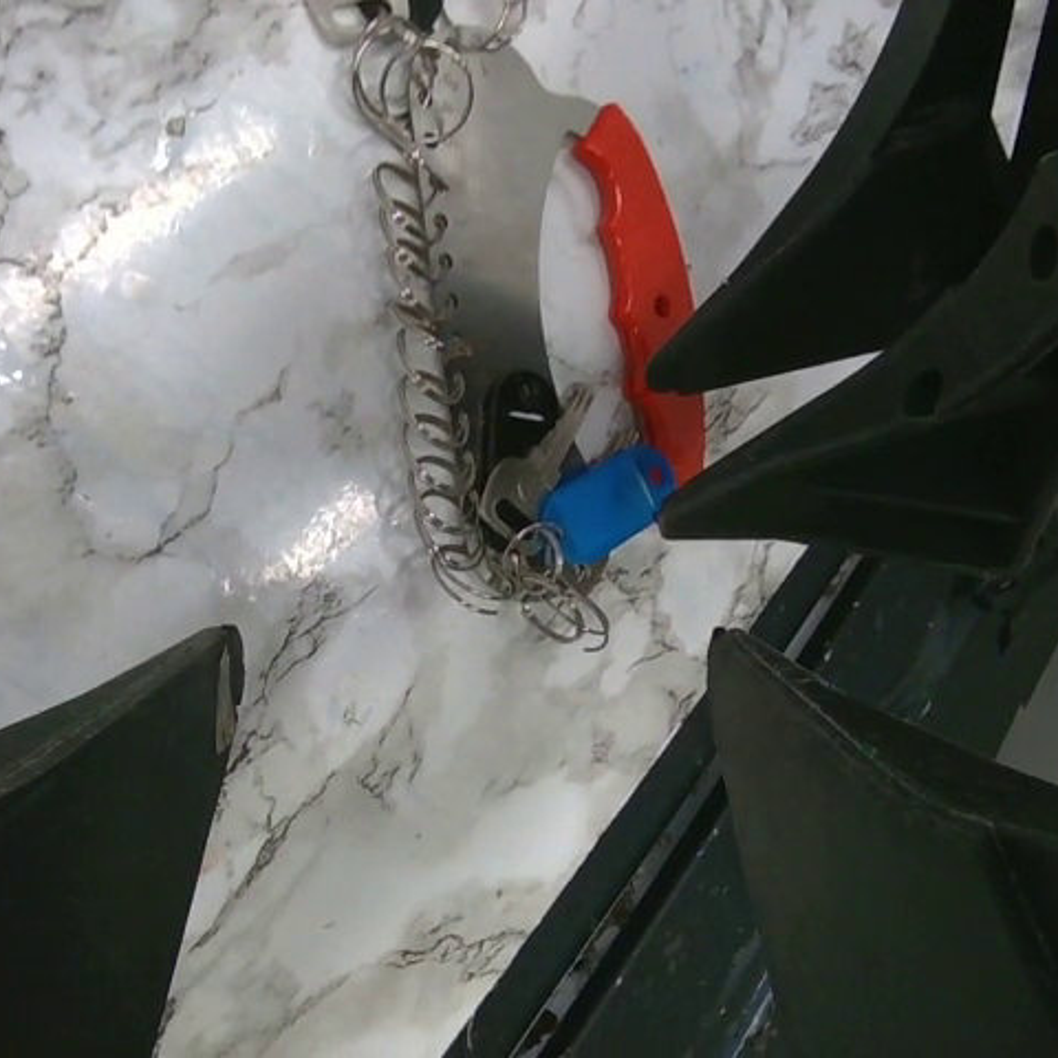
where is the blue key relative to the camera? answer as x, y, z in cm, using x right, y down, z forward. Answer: (2.7, -0.9, 23.8)
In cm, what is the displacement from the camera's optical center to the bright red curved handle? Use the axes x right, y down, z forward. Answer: (4.2, -7.2, 25.6)
